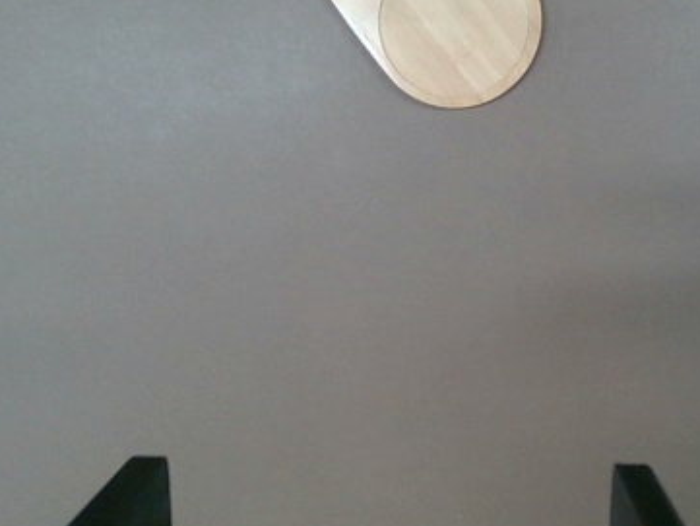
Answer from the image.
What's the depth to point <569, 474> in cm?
~64.9 cm.
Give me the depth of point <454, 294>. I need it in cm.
~63.1 cm.
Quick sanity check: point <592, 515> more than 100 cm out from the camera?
No.
